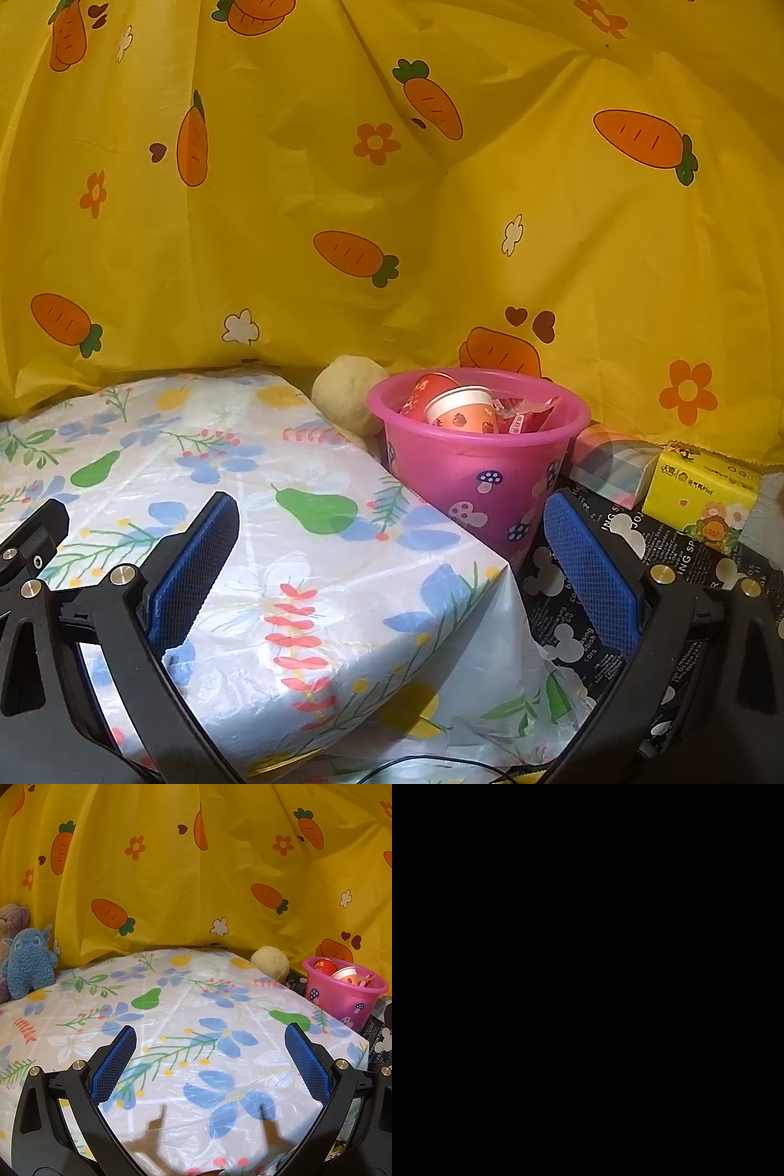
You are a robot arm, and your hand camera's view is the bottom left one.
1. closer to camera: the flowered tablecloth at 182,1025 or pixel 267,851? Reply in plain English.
Looking at the flowered tablecloth at 182,1025 and pixel 267,851, what sits nearer the lens is the flowered tablecloth at 182,1025.
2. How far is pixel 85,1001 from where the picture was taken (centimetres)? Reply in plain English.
The estimated depth of pixel 85,1001 from the camera is 36.3 centimetres.
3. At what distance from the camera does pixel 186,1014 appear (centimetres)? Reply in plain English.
The camera is separated from pixel 186,1014 by 33.5 centimetres.
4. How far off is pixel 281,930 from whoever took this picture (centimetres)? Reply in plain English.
Pixel 281,930 appears at a camera distance of 67.8 centimetres.
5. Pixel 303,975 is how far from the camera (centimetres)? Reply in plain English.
Pixel 303,975 lies at roughly 65.0 centimetres from the camera.
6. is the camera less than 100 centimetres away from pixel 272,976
Yes
